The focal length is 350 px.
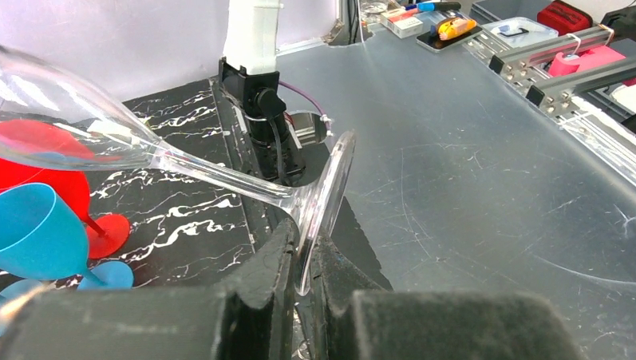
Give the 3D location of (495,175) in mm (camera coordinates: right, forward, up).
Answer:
(267, 526, 7)

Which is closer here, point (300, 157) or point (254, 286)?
point (254, 286)

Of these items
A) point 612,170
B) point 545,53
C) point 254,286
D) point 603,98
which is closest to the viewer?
point 254,286

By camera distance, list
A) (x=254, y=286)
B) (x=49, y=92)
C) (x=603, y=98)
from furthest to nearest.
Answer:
1. (x=603, y=98)
2. (x=49, y=92)
3. (x=254, y=286)

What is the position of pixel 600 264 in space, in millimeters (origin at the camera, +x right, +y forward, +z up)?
(347, 428, -104)

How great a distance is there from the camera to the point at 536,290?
41.0 cm

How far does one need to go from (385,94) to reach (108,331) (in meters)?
0.676

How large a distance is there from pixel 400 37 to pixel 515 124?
0.337 m

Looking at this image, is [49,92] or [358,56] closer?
[49,92]

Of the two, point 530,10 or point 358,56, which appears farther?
point 530,10

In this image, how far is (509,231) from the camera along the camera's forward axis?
463 mm

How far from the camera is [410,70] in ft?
2.329

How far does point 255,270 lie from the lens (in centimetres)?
8.9

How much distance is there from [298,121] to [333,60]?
20.9 cm

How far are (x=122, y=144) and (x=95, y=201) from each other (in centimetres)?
47.5

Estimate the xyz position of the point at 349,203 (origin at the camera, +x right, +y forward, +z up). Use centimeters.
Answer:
(4.5, 50.7, -3.4)

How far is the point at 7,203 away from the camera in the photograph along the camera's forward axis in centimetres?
34.0

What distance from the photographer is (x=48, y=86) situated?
0.477 feet

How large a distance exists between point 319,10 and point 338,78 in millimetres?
188

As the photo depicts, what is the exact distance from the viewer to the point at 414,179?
52.9 centimetres

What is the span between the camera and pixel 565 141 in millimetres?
564

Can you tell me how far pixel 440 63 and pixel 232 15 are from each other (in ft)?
1.491

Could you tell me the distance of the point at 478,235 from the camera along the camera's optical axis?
1.513 ft
